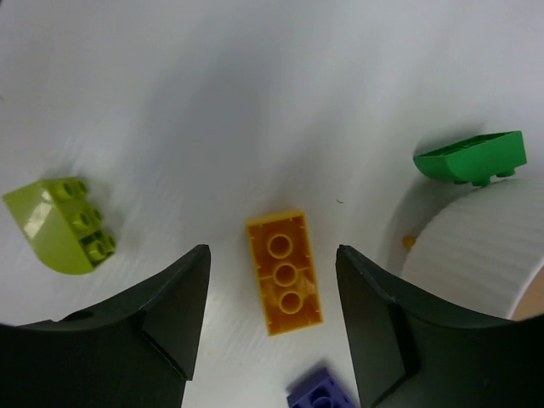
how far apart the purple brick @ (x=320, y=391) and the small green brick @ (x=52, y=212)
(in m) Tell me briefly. Straight line: 0.180 m.
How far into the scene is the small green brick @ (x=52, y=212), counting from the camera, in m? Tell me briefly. Looks like 0.150 m.
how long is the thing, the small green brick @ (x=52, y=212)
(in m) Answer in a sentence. It comes to about 0.047 m.
